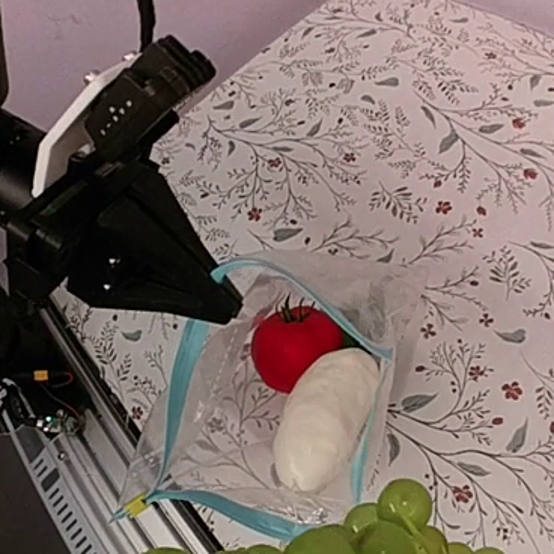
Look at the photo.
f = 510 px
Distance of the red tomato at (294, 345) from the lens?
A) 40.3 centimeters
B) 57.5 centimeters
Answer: A)
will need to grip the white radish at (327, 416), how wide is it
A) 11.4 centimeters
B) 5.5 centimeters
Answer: B)
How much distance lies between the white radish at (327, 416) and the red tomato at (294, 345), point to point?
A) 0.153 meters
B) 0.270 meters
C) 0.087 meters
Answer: C)
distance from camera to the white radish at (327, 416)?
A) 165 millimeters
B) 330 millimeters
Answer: B)
